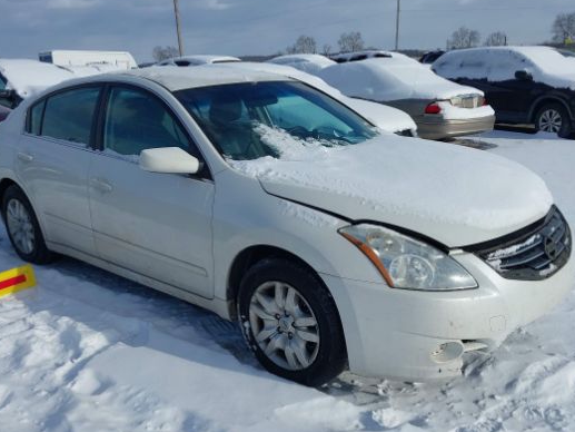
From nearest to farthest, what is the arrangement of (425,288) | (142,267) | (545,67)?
(425,288) < (142,267) < (545,67)

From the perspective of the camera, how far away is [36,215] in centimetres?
476

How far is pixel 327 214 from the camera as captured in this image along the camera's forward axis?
116 inches

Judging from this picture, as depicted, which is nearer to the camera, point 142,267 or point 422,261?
point 422,261

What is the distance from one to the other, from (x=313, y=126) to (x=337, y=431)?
6.63 ft

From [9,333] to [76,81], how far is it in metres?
1.90

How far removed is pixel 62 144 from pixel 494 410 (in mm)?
3370

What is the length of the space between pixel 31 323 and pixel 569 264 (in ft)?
10.6

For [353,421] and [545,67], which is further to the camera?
[545,67]

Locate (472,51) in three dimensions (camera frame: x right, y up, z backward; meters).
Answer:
(3.58, 3.18, -11.79)

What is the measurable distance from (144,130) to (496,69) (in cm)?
891

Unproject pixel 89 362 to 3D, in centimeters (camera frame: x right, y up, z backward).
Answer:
(-107, -79, -333)

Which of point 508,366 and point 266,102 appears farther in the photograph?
point 266,102

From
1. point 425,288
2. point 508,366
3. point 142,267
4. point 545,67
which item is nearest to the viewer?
point 425,288

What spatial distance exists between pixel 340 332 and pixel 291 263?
0.41 meters

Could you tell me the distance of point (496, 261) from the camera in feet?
9.30

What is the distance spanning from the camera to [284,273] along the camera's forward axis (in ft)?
9.81

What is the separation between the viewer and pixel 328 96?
462cm

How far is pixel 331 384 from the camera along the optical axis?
3.16m

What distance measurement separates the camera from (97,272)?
4.82 metres

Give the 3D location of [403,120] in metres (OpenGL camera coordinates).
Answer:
(1.41, 1.16, -7.40)

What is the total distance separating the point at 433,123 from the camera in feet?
29.4

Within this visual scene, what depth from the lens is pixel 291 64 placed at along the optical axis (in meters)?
17.4
